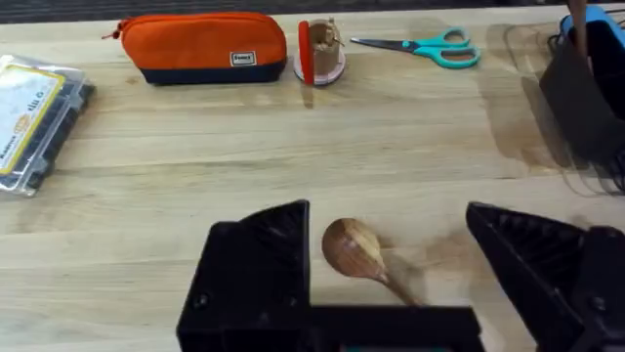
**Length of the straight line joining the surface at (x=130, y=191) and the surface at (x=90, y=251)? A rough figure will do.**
0.09 m

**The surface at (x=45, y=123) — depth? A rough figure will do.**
0.49 m

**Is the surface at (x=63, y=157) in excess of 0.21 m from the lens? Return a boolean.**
True

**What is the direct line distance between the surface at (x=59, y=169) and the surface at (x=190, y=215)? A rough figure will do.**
0.21 m

